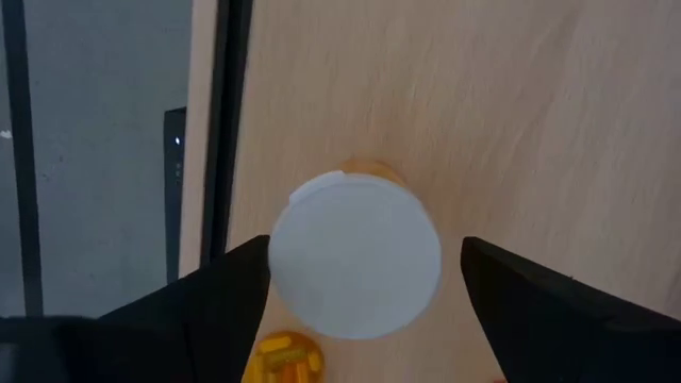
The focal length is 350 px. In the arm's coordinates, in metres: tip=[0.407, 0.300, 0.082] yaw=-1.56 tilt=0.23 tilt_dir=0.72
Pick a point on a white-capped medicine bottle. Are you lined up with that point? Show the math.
White-capped medicine bottle: pixel (356, 255)
Spot straight below the gripper: (374, 254)
Gap right in the image ≈ -0.003 m
Gap up in the image ≈ 0.009 m
Image right, in the arm's axes = (cos(yaw), sin(yaw)) = (cos(-1.56), sin(-1.56)) = (0.011, -1.000)
Image up, in the arm's axes = (-sin(yaw), cos(yaw)) = (1.000, 0.011)
Move = gap right × image right + gap up × image up = -0.003 × (0.011, -1.000) + 0.009 × (1.000, 0.011) = (0.009, 0.003) m
Target = tip + move = (0.407, 0.300) + (0.009, 0.003) = (0.416, 0.303) m
Distance to move = √(0.009² + 0.003²) = 0.009 m
Lined up (within 0.02 m)? 0.009 < 0.02, so yes
